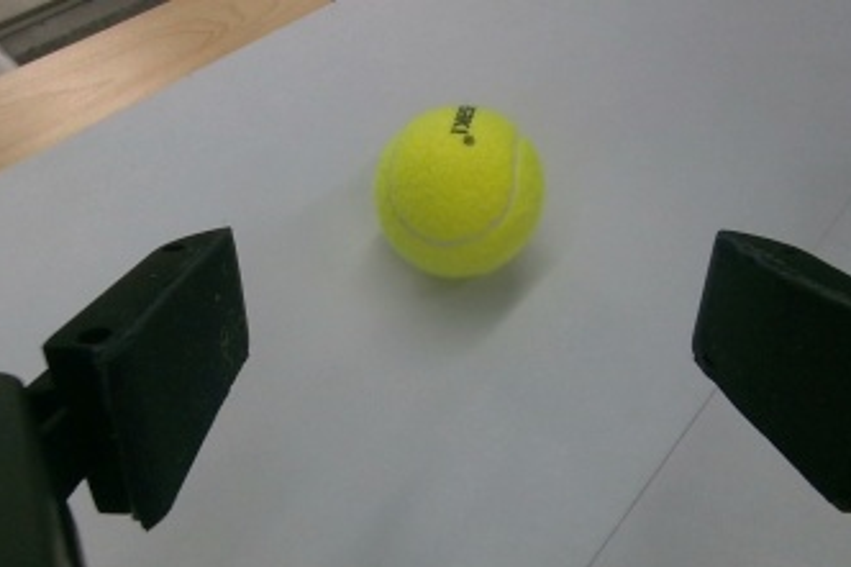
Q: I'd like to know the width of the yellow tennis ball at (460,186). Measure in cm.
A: roughly 6.2 cm
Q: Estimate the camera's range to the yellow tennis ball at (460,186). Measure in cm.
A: Around 19.1 cm.
